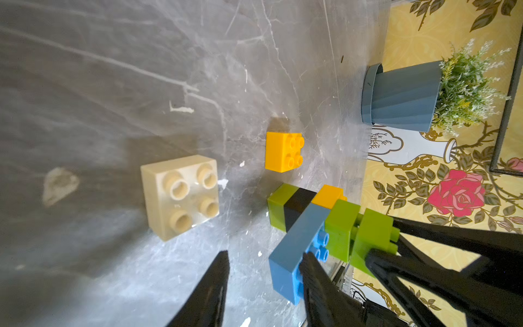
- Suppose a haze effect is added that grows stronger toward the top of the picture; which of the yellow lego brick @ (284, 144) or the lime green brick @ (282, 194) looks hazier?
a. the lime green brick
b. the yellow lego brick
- b
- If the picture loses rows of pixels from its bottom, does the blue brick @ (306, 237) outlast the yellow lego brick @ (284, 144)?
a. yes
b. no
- b
